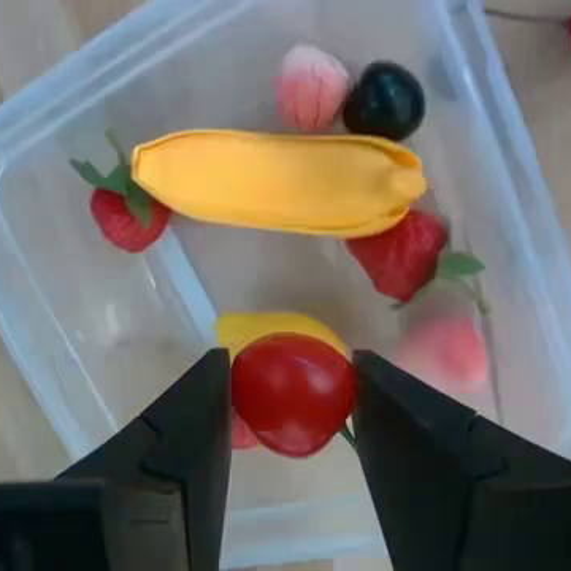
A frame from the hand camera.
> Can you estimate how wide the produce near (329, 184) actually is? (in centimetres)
I'd say 3.2 centimetres.
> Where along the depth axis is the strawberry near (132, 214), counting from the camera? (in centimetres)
It's 19.3 centimetres away.
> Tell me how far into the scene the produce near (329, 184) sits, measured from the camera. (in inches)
Its depth is about 6.4 inches.
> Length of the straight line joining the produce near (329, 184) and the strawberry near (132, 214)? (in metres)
Approximately 0.076 metres.
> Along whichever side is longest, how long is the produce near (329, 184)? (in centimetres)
Around 9.7 centimetres long.
